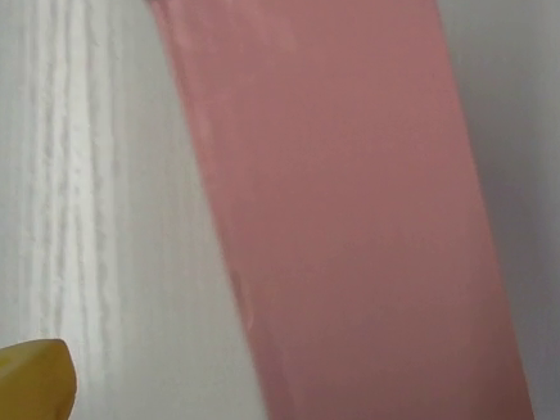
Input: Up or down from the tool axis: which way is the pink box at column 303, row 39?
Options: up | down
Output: up
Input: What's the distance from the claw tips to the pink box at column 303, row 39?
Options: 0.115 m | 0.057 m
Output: 0.057 m
